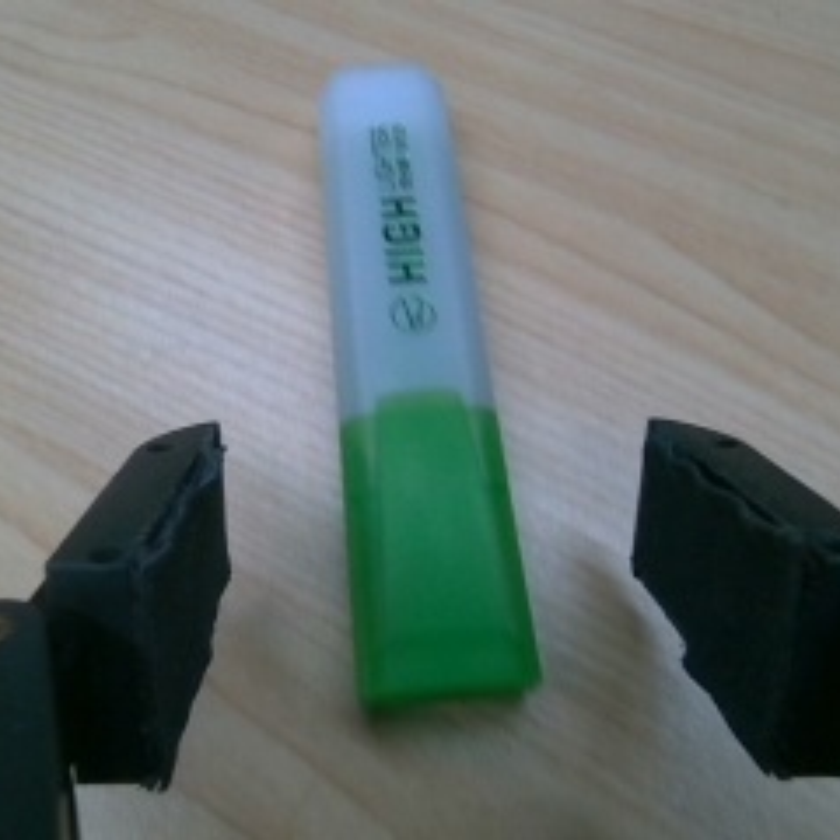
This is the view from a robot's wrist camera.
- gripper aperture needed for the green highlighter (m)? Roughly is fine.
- Looks like 0.02 metres.
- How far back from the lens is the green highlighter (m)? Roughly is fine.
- Roughly 0.10 metres.
